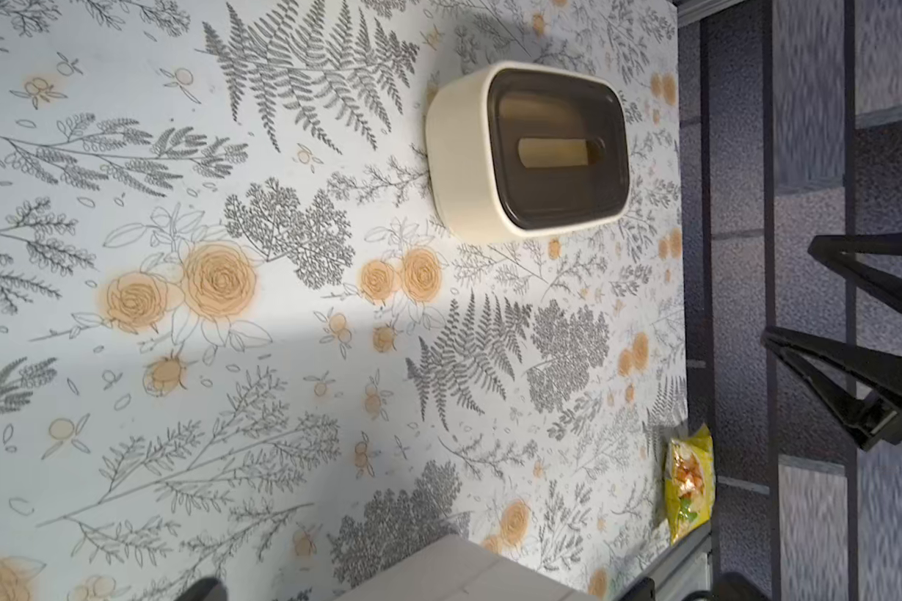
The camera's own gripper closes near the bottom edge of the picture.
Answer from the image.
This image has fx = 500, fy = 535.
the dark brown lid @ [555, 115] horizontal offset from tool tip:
Right 7.4cm.
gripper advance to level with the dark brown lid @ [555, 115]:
35.6cm.
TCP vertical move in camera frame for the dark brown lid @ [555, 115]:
Up.
